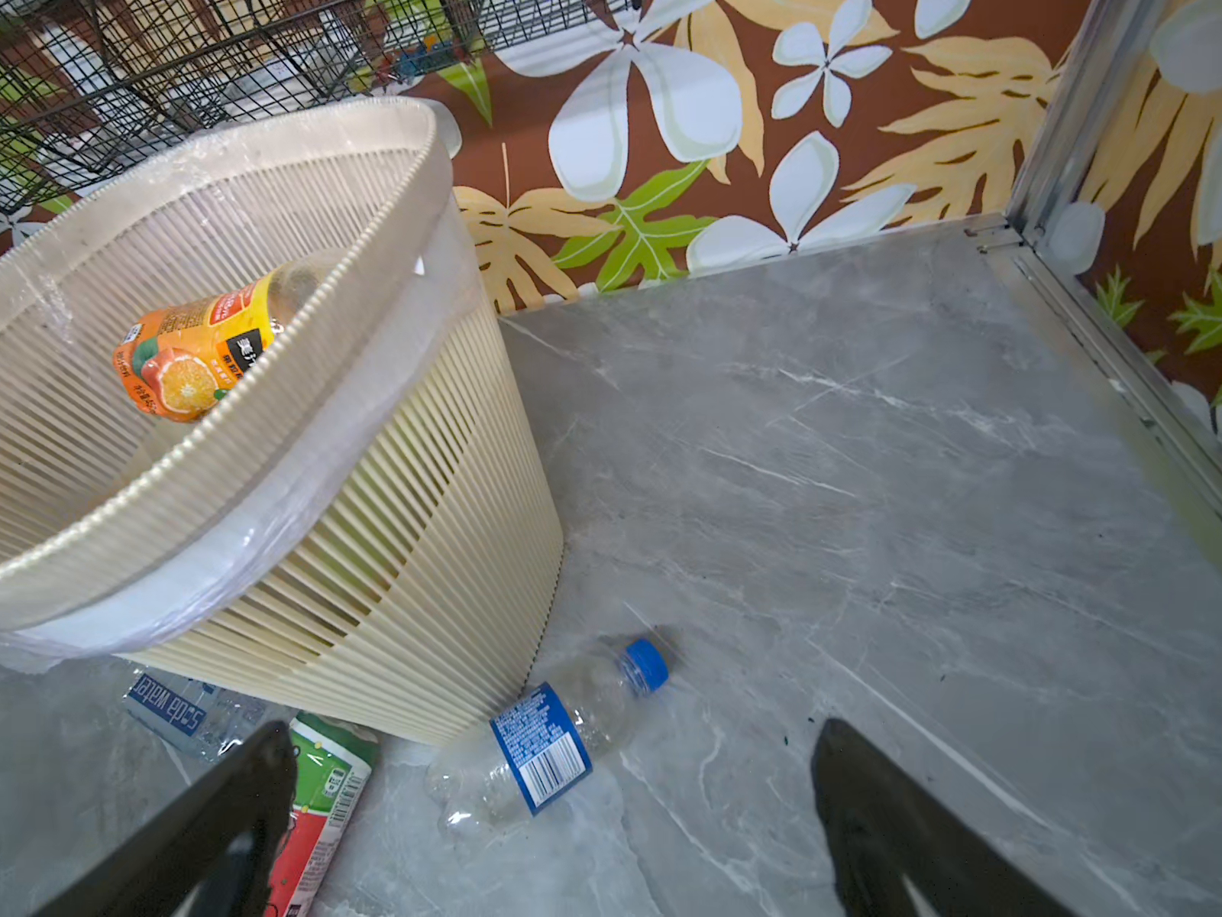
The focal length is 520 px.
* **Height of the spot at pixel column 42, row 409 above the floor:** 9.7 inches
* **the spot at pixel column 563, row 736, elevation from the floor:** 2.2 inches
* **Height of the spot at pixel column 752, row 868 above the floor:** 0.0 inches
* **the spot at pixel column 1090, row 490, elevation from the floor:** 0.0 inches
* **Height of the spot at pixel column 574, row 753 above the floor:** 1.9 inches
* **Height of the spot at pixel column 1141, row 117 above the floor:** 3.2 inches
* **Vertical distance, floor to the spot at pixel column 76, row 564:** 11.6 inches
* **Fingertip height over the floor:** 10.7 inches
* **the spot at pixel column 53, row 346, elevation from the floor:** 10.4 inches
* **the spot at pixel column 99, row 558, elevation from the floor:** 11.5 inches
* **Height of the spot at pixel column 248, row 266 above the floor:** 9.3 inches
